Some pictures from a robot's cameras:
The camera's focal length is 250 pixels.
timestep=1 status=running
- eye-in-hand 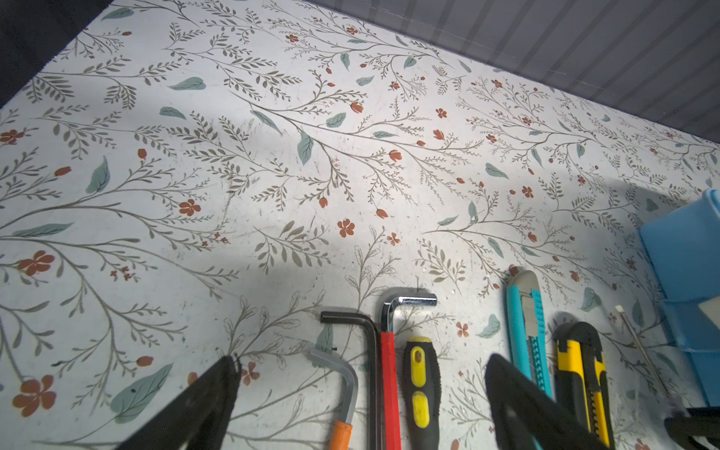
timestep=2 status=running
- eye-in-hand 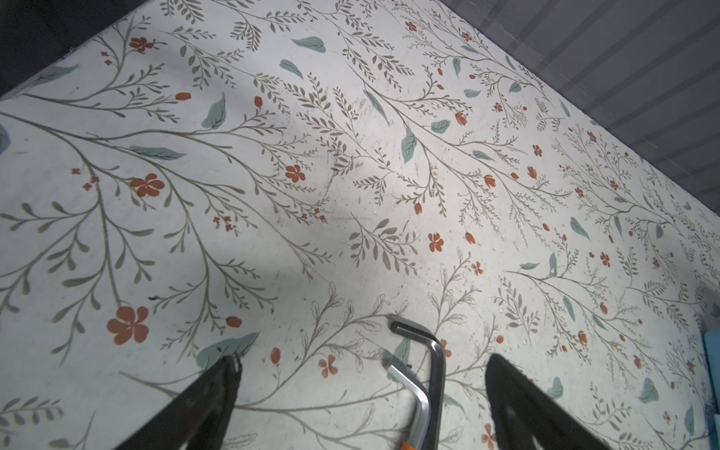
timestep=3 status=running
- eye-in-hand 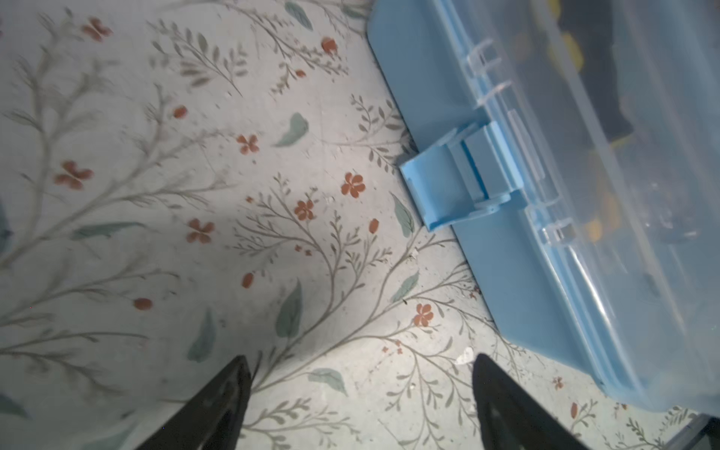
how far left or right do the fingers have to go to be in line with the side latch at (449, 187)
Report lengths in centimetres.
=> The horizontal offset in the image from the tool tip to the side latch at (449, 187) is 5.5 centimetres right.
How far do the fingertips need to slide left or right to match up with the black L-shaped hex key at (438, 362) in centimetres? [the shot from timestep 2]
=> In the left-right direction, the black L-shaped hex key at (438, 362) is displaced from the claw by 5.8 centimetres right.
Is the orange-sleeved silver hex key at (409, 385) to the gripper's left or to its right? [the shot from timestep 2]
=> The orange-sleeved silver hex key at (409, 385) is positioned to the gripper's right.
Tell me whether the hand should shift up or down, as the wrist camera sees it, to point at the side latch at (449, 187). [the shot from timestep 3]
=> In the wrist camera frame, the gripper points at the side latch at (449, 187) by going up.
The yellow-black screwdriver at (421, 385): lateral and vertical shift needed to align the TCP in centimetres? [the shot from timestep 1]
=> In the plane normal to the approach direction, the tool must move to align with the yellow-black screwdriver at (421, 385) by 4.2 centimetres right and 7.9 centimetres down.
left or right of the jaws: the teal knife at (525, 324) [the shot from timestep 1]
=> Horizontally, the teal knife at (525, 324) is offset from the gripper to the right.
